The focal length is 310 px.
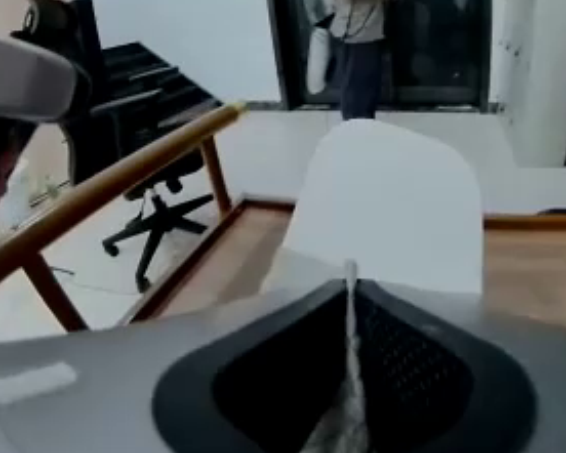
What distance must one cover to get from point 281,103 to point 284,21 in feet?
2.586

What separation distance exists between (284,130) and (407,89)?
1.153 m

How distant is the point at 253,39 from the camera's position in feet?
8.370

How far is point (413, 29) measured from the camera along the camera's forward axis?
1.999 metres

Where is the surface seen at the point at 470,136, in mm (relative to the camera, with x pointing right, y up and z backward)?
(1300, 575, -1830)

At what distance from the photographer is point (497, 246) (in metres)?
0.293

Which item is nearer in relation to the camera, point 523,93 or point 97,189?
point 97,189

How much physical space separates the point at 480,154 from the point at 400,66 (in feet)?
3.767

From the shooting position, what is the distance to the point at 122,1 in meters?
2.757

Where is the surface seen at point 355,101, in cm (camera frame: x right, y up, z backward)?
(40.0, 69.9, -161.6)

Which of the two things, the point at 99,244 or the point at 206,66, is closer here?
the point at 99,244

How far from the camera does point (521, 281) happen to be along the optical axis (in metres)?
0.252

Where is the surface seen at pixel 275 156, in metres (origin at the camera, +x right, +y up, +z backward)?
(-0.060, 0.484, -2.180)

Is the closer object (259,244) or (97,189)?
(97,189)

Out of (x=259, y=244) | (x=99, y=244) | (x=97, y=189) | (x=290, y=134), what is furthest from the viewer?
(x=290, y=134)

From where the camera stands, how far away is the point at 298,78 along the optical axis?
2.760 meters

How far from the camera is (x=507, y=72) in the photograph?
150.6cm

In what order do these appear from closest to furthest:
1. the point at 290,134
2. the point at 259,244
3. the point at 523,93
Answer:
the point at 259,244 < the point at 523,93 < the point at 290,134

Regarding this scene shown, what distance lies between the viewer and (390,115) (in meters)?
2.386

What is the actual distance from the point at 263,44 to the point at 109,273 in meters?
2.226

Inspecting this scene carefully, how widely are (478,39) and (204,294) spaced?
261.7 centimetres

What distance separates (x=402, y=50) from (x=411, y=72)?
214mm

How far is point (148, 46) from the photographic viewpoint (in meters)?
3.009
